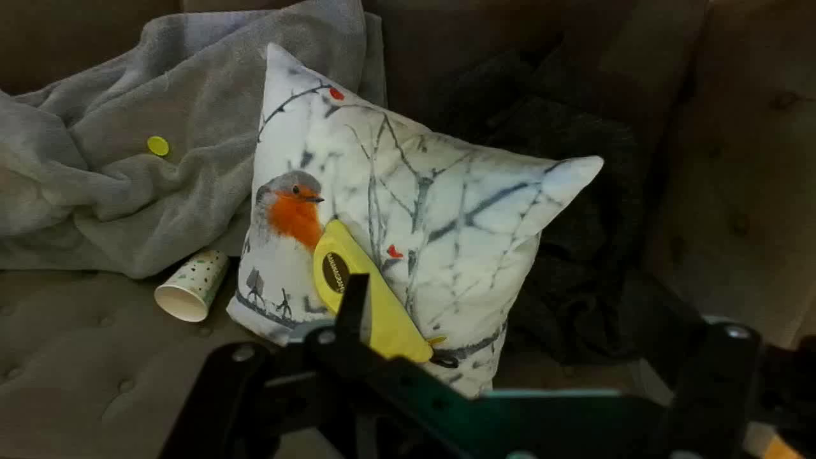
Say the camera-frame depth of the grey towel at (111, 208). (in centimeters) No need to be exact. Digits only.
72
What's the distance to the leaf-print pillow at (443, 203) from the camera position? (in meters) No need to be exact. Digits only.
0.55
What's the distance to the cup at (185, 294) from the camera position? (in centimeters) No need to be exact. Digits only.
77
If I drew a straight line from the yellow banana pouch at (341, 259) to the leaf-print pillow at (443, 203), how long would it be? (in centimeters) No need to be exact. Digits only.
14
